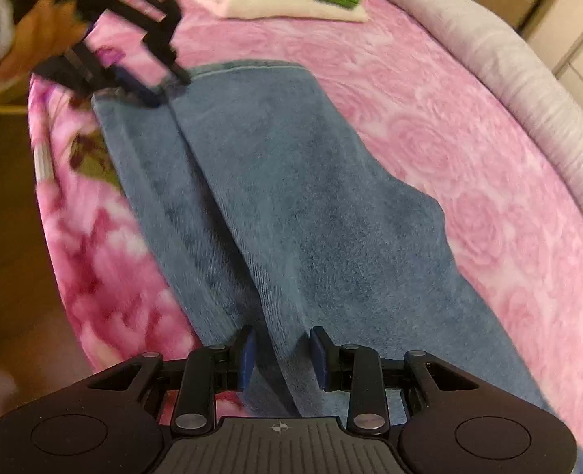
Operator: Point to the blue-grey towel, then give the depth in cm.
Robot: (288, 208), 17 cm
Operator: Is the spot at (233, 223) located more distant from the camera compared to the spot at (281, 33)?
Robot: No
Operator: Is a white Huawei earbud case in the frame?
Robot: No
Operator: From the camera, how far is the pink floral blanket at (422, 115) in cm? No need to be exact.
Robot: Roughly 33 cm
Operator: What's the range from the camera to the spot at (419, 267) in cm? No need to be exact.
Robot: Roughly 19 cm
